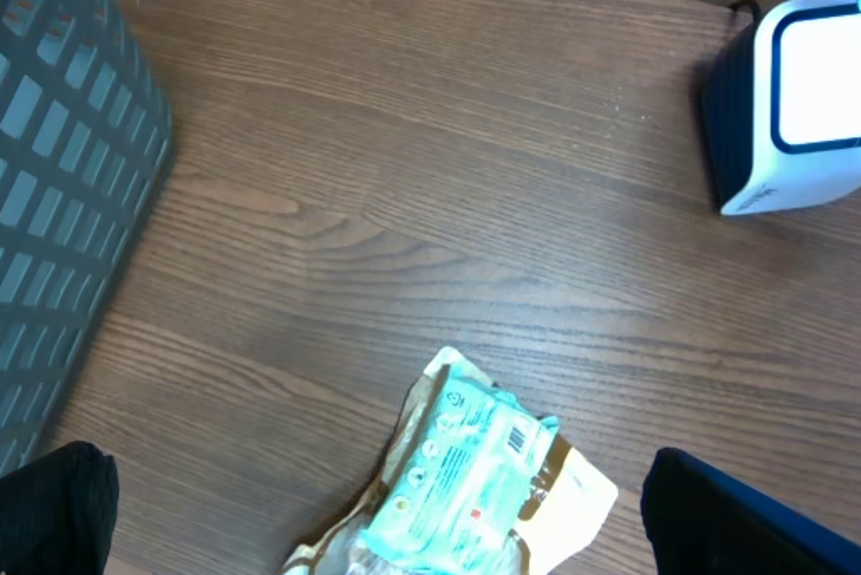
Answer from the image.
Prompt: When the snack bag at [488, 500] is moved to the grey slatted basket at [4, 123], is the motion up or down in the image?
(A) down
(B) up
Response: (B)

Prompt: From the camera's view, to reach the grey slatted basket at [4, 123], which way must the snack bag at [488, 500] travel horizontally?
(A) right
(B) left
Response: (B)

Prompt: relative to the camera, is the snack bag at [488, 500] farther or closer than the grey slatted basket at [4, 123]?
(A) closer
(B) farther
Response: (B)

